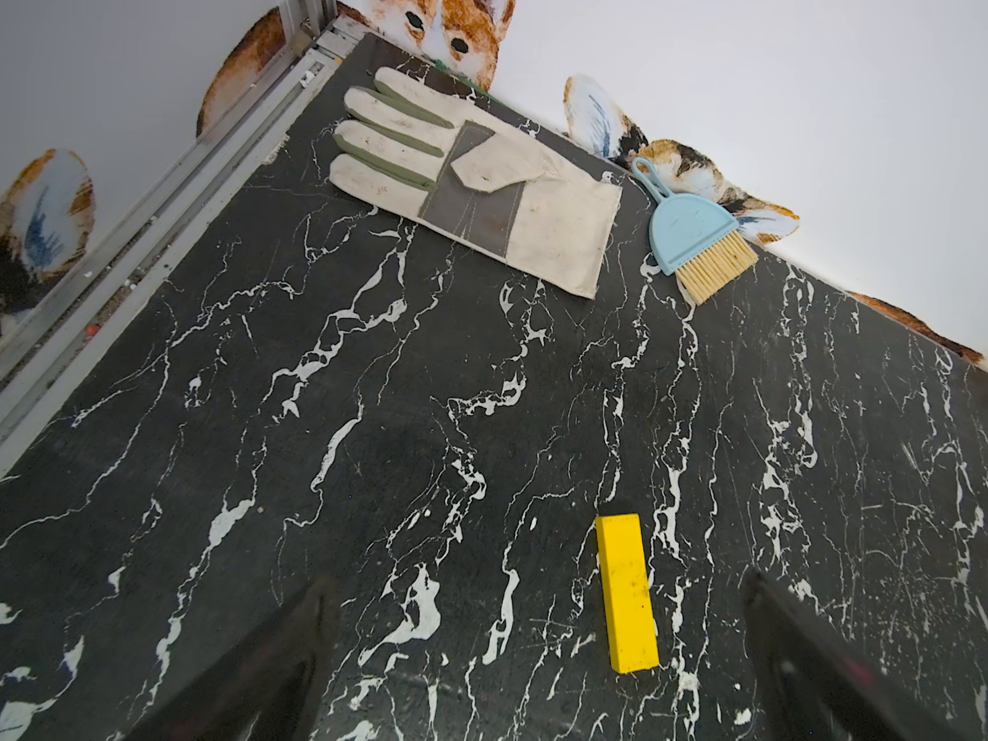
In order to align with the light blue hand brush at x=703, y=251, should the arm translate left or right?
Right for the light blue hand brush at x=703, y=251.

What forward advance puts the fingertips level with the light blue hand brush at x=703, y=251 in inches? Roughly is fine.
14 inches ahead.

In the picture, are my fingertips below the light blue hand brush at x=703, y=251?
Yes.

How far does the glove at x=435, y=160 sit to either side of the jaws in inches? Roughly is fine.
Roughly 4 inches left.

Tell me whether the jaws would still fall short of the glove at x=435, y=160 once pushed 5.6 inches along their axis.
yes

